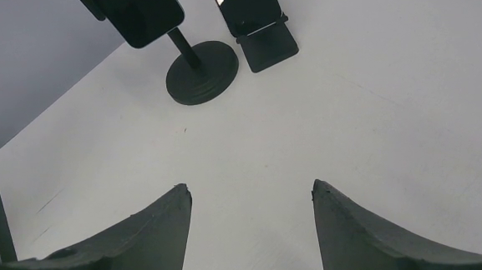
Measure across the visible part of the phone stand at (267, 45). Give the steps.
Actual size ≈ 6.8 cm
Edges: (246, 56), (291, 34)
Apparent size = √((291 − 246)² + (56 − 34)²) = 50 px
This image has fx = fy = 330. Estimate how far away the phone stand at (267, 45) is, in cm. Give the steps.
Depth = focal length × actual size ÷ apparent size = 330 × 6.8 ÷ 50 = 44.9 cm
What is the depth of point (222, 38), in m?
0.507
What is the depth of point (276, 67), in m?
0.434
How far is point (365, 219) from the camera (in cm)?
9.7
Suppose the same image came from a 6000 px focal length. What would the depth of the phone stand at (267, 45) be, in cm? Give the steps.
Depth = focal length × actual size ÷ apparent size = 6000 × 6.8 ÷ 50 = 816.0 cm
